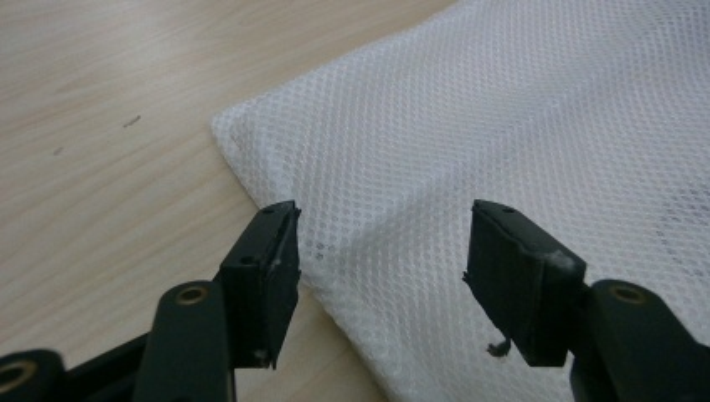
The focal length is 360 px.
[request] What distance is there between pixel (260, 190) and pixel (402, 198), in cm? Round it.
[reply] I get 6 cm.
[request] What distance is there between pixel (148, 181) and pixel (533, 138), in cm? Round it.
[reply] I get 18 cm.
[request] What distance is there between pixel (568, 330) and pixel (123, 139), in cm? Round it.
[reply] I get 19 cm.
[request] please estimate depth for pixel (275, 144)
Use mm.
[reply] Somewhere near 163 mm.
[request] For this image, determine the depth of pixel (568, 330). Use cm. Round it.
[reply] The depth is 7 cm.
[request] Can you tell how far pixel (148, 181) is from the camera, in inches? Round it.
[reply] Approximately 6 in.
